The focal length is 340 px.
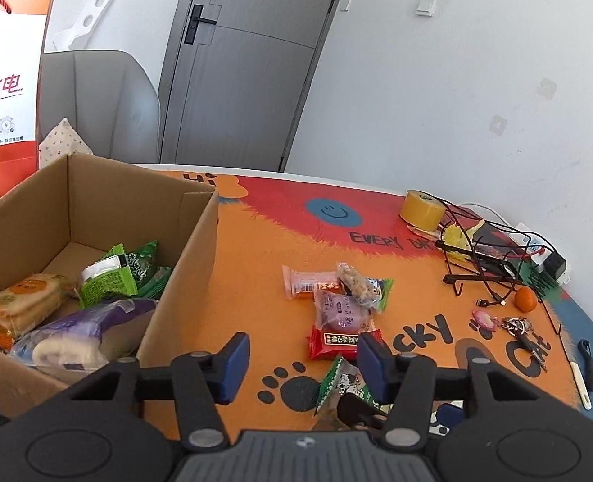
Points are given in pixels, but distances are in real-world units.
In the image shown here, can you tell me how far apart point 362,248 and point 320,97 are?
154.0cm

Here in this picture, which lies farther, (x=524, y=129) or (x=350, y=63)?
(x=350, y=63)

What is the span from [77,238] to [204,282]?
6.04 inches

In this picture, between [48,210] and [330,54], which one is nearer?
[48,210]

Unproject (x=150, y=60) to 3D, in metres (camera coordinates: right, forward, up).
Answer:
(-0.780, 1.480, 0.970)

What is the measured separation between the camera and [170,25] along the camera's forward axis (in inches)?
55.55

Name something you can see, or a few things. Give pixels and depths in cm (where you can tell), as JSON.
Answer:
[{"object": "purple-wrapped roll", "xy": [82, 336], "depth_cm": 13.2}, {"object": "green packet", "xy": [124, 273], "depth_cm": 22.5}, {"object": "black stand", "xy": [483, 255], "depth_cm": 54.2}, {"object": "cardboard box", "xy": [200, 246]}, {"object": "tape roll", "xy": [421, 208], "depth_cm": 57.1}, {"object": "grey chair", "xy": [100, 102], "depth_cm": 74.3}]

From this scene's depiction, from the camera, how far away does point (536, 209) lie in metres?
0.706

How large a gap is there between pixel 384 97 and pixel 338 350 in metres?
1.270

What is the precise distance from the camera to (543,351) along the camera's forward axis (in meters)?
0.370

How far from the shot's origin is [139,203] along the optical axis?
270 millimetres

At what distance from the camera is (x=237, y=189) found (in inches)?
20.09

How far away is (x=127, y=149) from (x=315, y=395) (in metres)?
0.851

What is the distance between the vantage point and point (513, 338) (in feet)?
1.237

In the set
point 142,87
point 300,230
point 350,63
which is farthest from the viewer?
point 350,63

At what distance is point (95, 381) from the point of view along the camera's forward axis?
0.252 feet

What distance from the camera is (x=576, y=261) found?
23.41 inches

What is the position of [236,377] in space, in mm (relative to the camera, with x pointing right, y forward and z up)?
(-21, 109, -47)
